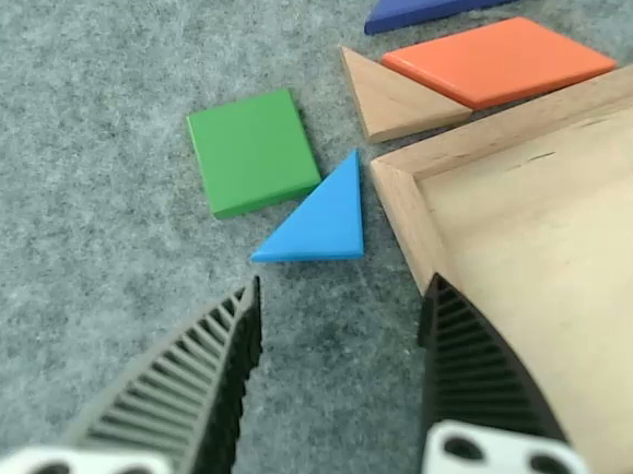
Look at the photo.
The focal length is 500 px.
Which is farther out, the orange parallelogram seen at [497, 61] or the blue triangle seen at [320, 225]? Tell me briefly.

Probably the orange parallelogram.

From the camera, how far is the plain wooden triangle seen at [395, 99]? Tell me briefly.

Depth: 148 mm.

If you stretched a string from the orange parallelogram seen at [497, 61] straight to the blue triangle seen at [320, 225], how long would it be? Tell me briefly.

Around 78 mm.

